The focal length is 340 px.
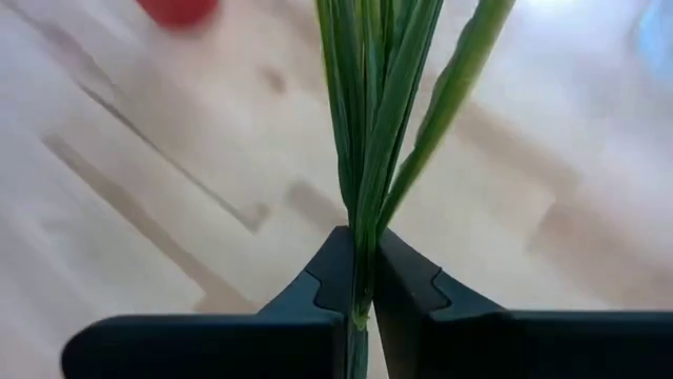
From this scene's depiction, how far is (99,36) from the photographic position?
0.235 m

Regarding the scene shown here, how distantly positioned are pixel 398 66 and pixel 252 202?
0.445 feet

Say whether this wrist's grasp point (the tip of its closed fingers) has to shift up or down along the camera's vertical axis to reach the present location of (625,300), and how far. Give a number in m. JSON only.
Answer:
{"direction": "down", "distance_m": 0.043}

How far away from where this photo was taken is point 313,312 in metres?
0.058

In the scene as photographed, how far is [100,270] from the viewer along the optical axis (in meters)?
0.206

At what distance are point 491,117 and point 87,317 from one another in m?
0.269

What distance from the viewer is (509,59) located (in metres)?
0.208

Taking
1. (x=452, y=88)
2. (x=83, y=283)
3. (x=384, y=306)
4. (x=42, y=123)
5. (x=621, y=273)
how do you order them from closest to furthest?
(x=384, y=306), (x=452, y=88), (x=621, y=273), (x=83, y=283), (x=42, y=123)

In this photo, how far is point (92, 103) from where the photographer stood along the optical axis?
8.92 inches

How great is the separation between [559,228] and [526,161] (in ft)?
0.136

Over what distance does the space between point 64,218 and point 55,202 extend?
13mm

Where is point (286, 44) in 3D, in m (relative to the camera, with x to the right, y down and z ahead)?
(-0.031, -0.092, 0.223)

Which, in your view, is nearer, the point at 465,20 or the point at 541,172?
the point at 541,172

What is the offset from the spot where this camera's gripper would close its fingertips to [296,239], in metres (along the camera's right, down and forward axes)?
(-0.033, 0.013, 0.091)

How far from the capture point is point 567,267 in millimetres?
185

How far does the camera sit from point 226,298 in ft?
0.647

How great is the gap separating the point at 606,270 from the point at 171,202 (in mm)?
252

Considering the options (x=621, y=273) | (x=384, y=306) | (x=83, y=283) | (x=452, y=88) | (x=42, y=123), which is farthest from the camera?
(x=42, y=123)

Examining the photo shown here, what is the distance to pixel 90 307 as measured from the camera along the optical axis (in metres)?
0.202

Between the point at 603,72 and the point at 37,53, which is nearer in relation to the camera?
the point at 603,72

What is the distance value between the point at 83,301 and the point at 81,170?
3.24 inches

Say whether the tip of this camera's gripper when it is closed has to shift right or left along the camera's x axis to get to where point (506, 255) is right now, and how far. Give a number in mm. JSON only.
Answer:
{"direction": "right", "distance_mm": 85}

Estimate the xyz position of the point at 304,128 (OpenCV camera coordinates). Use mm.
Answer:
(-18, -35, 211)

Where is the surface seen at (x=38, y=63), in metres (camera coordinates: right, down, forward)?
(-0.206, -0.085, 0.235)

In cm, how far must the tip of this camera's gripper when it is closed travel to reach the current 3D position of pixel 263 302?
11.1

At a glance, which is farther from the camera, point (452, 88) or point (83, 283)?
point (83, 283)

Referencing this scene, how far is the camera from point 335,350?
0.113 feet
